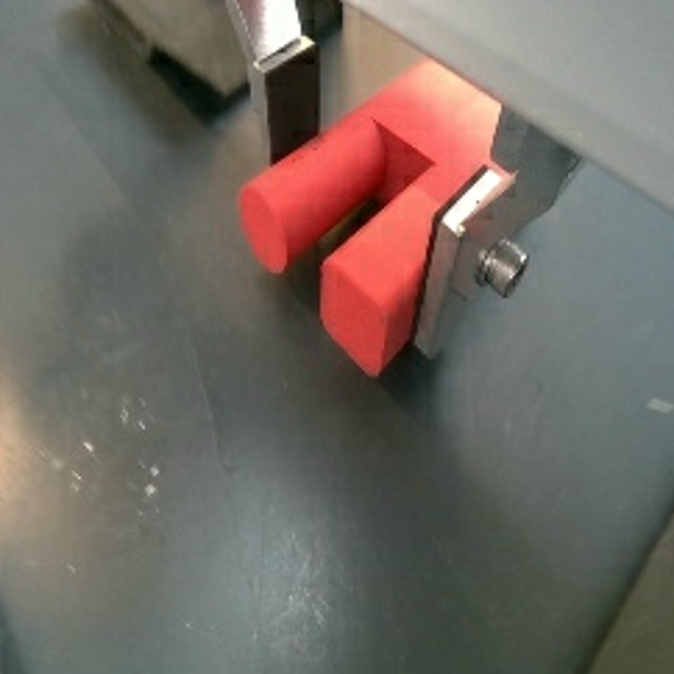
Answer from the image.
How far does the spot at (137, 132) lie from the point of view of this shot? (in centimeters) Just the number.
20.1
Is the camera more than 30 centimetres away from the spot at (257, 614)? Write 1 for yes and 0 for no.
0
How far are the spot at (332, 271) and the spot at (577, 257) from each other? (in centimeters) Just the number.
10.2
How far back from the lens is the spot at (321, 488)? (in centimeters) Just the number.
13.3
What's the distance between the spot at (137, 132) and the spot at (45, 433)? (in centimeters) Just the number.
11.3
